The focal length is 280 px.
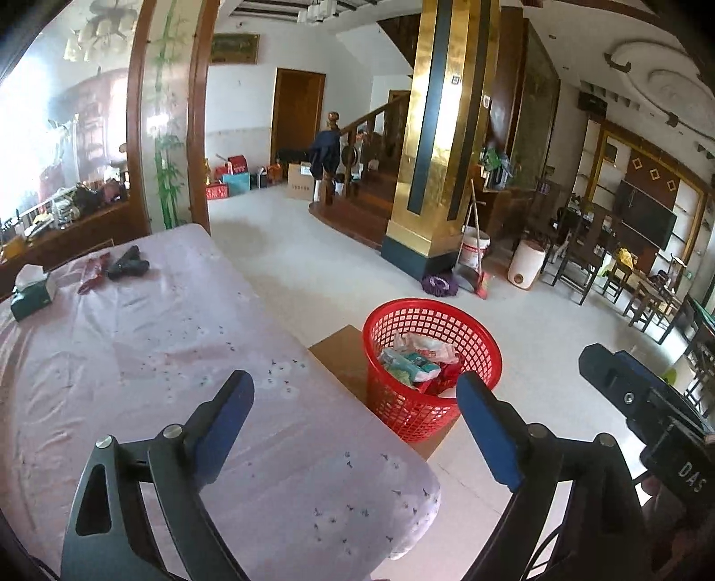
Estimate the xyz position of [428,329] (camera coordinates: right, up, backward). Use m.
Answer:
(0.125, -0.056, -0.462)

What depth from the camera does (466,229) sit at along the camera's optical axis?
6.824ft

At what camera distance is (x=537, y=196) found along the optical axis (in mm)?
2518

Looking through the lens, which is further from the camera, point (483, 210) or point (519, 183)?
point (519, 183)

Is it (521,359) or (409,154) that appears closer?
(521,359)

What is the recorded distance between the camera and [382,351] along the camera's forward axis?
0.38m

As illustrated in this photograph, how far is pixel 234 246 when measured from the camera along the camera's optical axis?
90.09 inches

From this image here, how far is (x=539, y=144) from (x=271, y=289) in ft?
13.32

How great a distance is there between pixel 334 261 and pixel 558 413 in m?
1.94

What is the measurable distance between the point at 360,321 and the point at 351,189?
1.98 meters

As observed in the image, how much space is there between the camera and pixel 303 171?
10.667ft

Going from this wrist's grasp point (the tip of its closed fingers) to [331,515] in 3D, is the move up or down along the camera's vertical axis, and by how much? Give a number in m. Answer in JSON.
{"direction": "down", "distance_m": 0.160}

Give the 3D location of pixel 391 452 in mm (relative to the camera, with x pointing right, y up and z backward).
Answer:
(36, -160, -248)

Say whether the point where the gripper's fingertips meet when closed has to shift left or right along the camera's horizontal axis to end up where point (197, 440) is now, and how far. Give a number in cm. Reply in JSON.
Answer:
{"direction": "left", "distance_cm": 4.5}

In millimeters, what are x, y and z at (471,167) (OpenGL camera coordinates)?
(842, 950, -1731)

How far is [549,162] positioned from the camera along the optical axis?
342.8cm

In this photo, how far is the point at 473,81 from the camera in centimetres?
126.6

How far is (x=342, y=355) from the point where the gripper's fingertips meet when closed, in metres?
0.45

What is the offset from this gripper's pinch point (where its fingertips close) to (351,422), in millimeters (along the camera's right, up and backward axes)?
(-5, -101, -146)

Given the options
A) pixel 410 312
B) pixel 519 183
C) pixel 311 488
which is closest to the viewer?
pixel 311 488

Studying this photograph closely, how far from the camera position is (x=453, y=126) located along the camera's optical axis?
1413 mm

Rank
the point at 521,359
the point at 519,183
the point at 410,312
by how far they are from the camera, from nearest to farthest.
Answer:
the point at 410,312 < the point at 521,359 < the point at 519,183

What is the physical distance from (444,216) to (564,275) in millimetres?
1895

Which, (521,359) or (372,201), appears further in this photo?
(372,201)

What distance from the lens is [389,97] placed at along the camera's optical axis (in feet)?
14.42

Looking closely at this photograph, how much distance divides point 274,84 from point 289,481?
16.574ft

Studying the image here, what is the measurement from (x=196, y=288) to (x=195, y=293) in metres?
0.02
